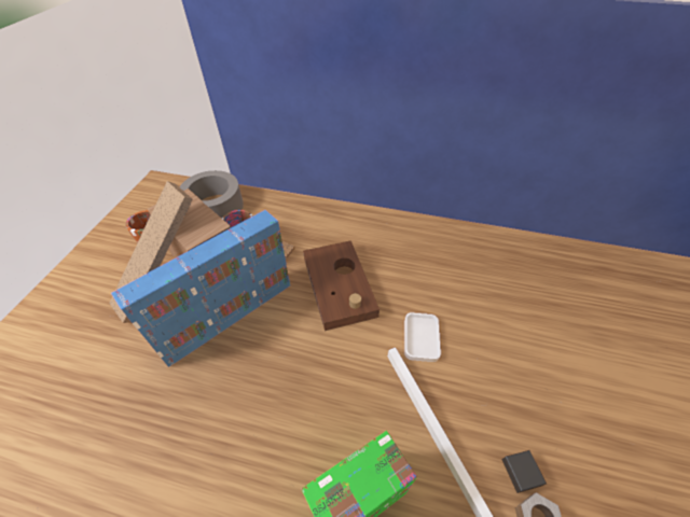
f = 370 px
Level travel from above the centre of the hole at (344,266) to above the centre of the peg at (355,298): 7.6 cm
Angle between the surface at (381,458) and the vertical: 90°
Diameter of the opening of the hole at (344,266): 3.5 cm
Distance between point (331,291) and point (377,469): 27.0 cm
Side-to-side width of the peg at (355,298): 1.7 cm
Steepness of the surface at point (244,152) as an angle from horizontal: 90°
